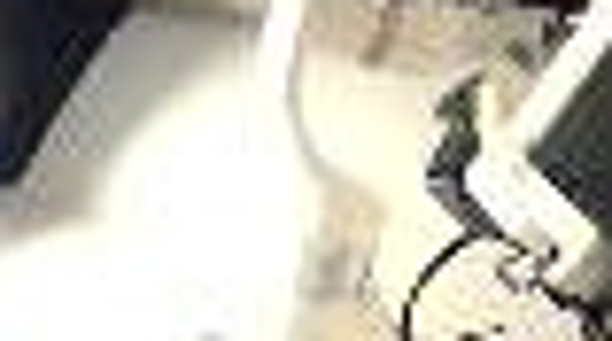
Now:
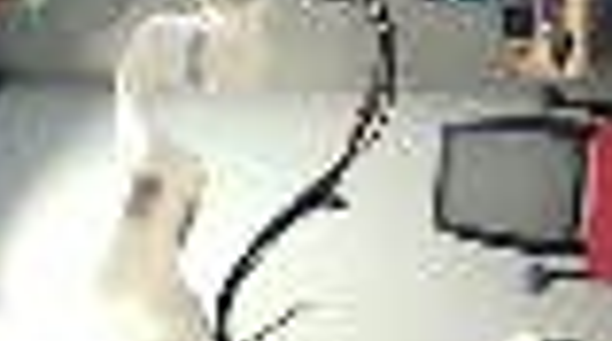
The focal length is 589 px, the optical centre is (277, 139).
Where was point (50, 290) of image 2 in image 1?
[166, 210]
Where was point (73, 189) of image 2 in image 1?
[198, 110]
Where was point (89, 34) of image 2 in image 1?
out of view
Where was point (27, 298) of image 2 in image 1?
[142, 215]
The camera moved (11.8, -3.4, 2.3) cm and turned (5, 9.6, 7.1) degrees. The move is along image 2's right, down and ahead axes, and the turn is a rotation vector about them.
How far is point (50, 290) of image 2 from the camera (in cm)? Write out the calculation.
Same point in image 1: (166, 210)
Lens distortion: too large to triangulate
Estimated depth ≈ 234.2 cm
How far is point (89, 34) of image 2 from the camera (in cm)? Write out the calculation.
Same point in image 1: out of view, so can't triangulate
Estimated depth ≈ 292.3 cm
